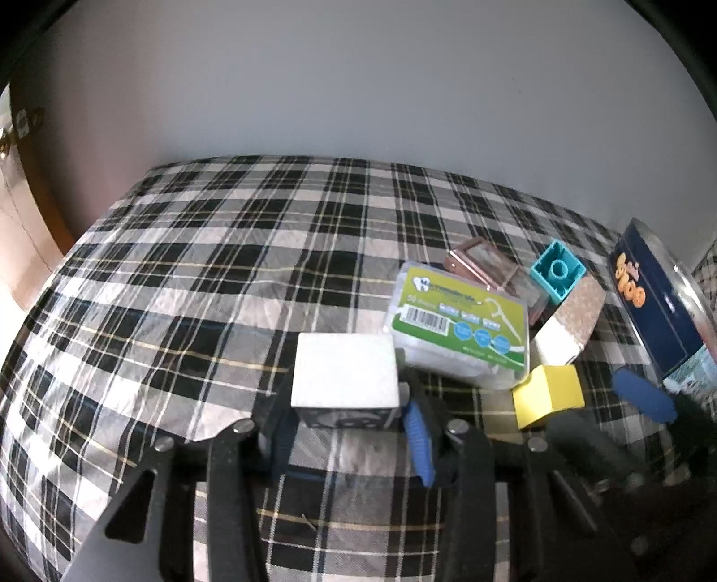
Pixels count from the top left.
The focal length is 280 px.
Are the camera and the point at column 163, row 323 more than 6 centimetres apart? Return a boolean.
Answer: True
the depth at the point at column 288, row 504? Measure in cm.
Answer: 8.7 centimetres.
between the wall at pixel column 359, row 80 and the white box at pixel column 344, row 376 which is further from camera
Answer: The wall.
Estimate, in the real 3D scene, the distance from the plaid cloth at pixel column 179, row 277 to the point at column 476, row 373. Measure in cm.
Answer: 18.7 centimetres.
